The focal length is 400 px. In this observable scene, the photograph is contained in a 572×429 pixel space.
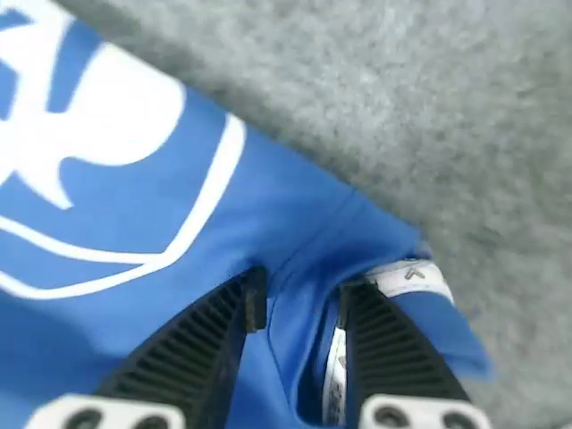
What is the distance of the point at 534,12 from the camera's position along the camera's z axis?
0.099m

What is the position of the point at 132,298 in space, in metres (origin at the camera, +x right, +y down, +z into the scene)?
(-0.052, 0.026, 0.129)

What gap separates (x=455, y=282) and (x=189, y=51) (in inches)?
4.22

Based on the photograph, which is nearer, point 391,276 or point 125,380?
point 125,380

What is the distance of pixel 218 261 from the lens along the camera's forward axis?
123 millimetres

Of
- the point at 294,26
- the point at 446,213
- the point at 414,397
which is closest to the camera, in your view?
the point at 414,397

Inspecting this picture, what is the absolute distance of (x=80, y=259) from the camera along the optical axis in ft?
0.399

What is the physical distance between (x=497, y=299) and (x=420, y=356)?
59mm

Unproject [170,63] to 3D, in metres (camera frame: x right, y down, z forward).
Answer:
(-0.033, -0.040, 0.107)

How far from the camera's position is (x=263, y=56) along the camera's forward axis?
4.15 inches

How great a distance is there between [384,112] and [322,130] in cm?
1.8

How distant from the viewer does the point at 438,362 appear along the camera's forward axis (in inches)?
3.50

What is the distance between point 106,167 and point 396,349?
87 millimetres

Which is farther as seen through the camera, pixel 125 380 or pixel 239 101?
pixel 239 101

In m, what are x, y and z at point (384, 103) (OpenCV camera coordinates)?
(0.024, -0.030, 0.109)

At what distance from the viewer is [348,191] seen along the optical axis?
11.2 centimetres

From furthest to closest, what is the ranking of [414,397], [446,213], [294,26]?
[446,213] → [294,26] → [414,397]

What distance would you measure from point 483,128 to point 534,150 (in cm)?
1.6

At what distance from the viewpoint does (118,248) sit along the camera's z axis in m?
0.120

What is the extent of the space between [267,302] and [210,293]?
2.3 centimetres

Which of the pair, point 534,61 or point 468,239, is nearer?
point 534,61

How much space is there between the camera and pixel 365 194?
119 millimetres

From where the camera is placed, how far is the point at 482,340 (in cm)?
14.3
